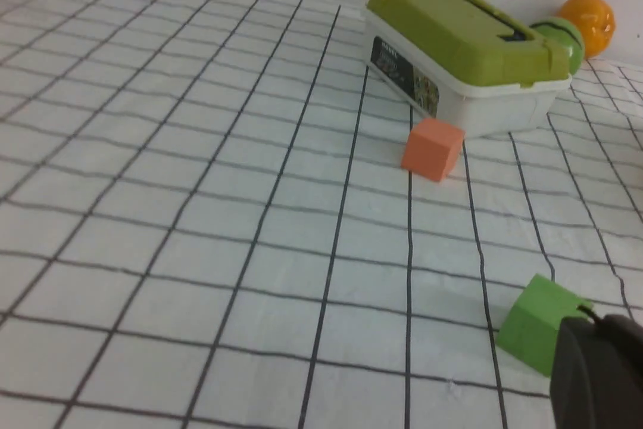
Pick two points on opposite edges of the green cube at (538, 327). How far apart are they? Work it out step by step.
True span ≈ 4.6 cm
Edges: (519, 359), (563, 288)
Span in pixels = sqrt((563 - 519)^2 + (359 - 288)^2) = 84 px
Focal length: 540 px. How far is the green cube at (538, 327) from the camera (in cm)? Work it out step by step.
Depth = focal length * true span / span in pixels = 540 * 4.6 / 84 = 29.6 cm
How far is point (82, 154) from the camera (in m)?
0.364
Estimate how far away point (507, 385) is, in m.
0.282
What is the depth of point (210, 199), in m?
0.354
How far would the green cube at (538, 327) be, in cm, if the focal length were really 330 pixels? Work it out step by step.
Depth = focal length * true span / span in pixels = 330 * 4.6 / 84 = 18.1 cm
